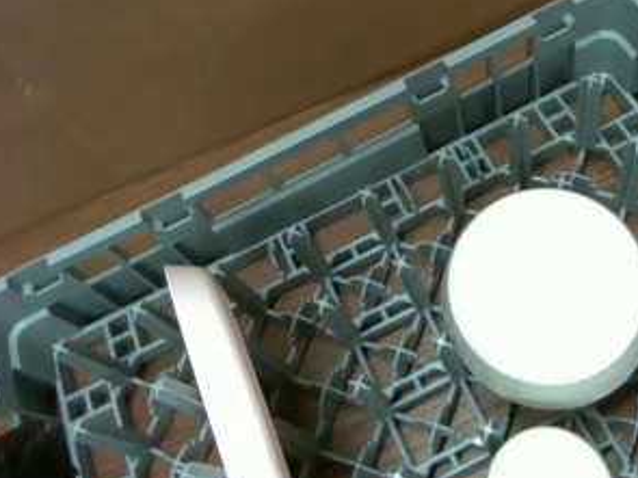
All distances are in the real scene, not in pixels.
* **point (520, 74)–point (87, 267) distance:** 32 cm.
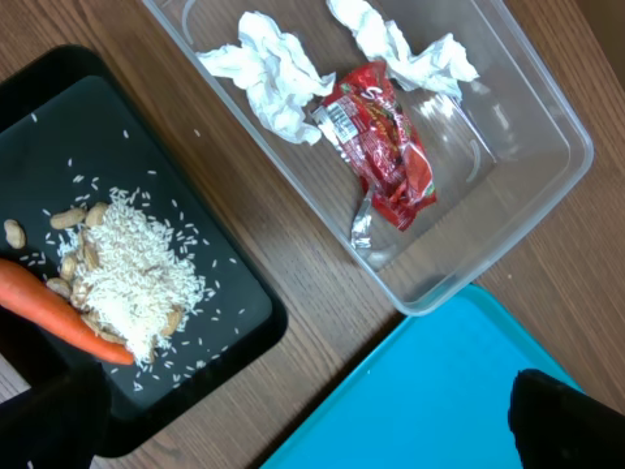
* **point (1, 228)–point (218, 334) distance:** 19 cm.
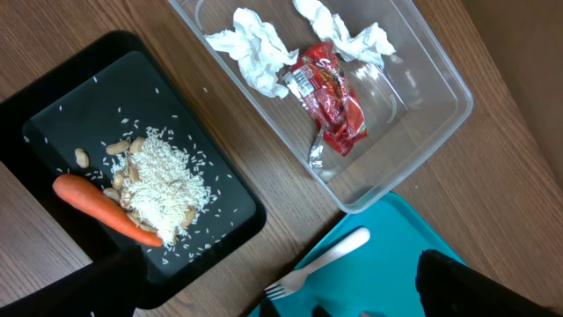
* **point (272, 62)–point (531, 55) distance:** 34 cm.
